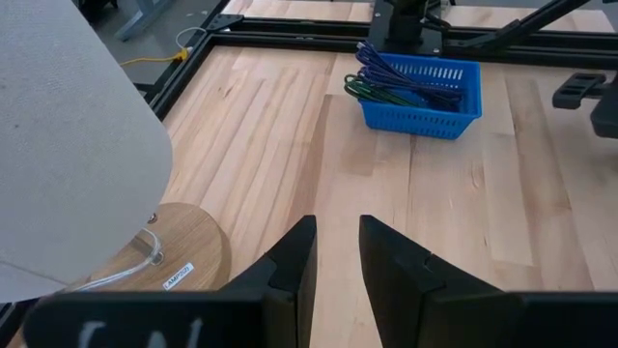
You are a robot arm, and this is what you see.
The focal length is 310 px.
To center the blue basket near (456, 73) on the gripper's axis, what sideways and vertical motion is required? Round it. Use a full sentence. The sideways and vertical offset from the gripper's axis to the blue basket near (456, 73) is 20cm right and 4cm up.
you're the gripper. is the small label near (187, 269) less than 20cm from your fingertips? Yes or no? no
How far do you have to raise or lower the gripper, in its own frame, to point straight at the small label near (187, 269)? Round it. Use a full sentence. The gripper's vertical error to the small label near (187, 269), expressed in its own frame, is 14cm down.
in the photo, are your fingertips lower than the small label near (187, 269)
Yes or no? No.
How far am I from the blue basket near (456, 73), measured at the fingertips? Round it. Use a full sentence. From the end effector fingertips to the blue basket near (456, 73) it is 43cm.
